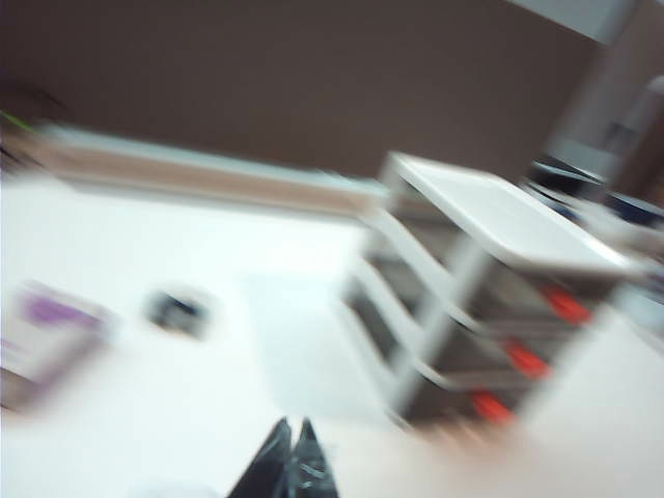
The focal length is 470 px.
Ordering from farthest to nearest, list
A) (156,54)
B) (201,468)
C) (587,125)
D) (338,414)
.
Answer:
1. (587,125)
2. (156,54)
3. (338,414)
4. (201,468)

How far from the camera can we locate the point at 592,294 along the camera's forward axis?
1.050 feet

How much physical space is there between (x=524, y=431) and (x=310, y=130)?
484 mm

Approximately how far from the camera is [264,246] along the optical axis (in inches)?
20.32

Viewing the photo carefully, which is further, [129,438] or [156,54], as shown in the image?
[156,54]

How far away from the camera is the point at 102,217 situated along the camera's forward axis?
461mm

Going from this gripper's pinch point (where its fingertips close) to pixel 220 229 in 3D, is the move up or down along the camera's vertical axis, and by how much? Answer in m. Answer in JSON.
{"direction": "up", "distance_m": 0.060}

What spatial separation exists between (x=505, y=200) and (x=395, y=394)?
0.569 feet

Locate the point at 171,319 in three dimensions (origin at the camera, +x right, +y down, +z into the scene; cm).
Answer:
(-12.6, 5.1, 35.3)

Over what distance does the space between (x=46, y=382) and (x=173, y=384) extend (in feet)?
0.24

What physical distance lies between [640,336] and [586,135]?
40.11 inches

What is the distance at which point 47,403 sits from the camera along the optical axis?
0.27 meters

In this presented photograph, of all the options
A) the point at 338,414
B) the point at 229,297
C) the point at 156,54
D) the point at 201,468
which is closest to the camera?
the point at 201,468

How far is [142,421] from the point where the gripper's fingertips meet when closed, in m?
0.22

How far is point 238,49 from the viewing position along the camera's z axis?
1.940 feet

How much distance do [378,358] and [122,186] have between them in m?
0.35

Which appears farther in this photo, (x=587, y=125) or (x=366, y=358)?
(x=587, y=125)

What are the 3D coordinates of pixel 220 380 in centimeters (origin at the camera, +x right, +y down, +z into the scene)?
(-8.3, 8.9, 32.5)

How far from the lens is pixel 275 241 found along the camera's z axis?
0.53 m

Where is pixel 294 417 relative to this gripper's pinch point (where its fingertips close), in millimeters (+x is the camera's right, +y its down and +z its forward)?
(-22, 75, 223)

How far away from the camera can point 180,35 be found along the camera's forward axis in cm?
56.1

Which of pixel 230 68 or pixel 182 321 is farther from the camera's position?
pixel 230 68

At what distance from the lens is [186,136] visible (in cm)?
63.3

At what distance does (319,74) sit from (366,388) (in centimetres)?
44.9

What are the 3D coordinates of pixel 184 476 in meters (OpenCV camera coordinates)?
(-0.085, 0.123, 0.256)

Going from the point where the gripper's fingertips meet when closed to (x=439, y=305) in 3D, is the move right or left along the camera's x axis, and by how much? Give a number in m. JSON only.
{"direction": "right", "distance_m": 0.074}

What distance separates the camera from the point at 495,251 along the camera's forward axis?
0.27 meters
